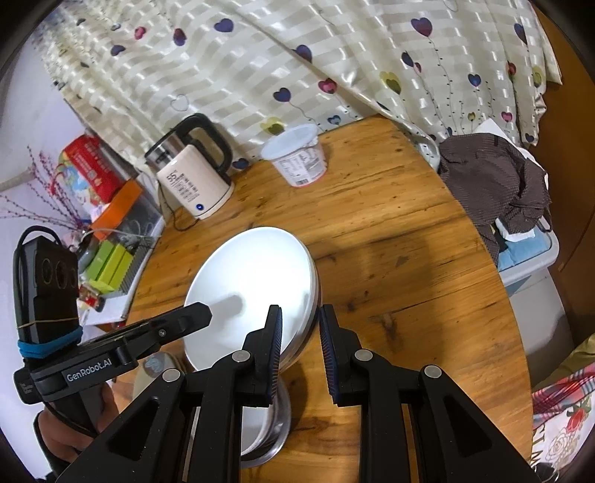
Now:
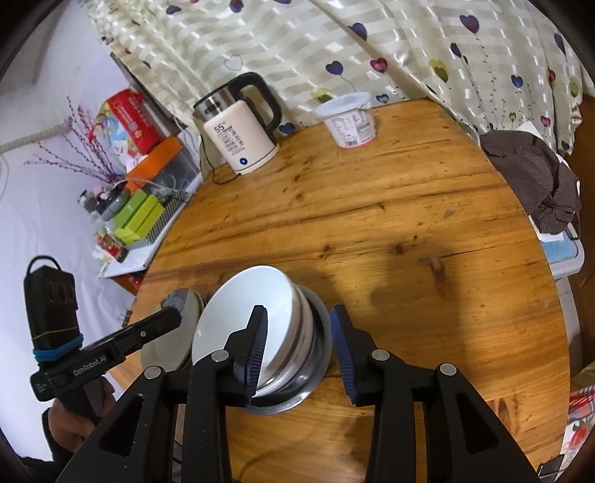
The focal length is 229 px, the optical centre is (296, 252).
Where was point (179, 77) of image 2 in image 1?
[130, 122]
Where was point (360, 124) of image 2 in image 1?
[309, 162]
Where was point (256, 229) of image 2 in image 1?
hidden
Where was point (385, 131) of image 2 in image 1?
[337, 162]
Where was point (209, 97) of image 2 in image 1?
[159, 145]
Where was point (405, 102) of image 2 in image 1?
[357, 122]
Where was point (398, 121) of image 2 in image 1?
[350, 148]
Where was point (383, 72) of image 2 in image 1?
[333, 92]
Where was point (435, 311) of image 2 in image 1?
hidden
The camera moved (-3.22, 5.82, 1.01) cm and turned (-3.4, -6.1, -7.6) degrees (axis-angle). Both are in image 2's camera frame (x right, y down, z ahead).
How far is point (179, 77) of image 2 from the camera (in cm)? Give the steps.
Same point in image 1: (130, 122)
Lens distortion: too large to triangulate
Estimated depth ≈ 48.5 cm
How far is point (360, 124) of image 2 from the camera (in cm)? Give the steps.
Same point in image 1: (309, 162)
Lens distortion: too large to triangulate
Estimated depth ≈ 35.8 cm
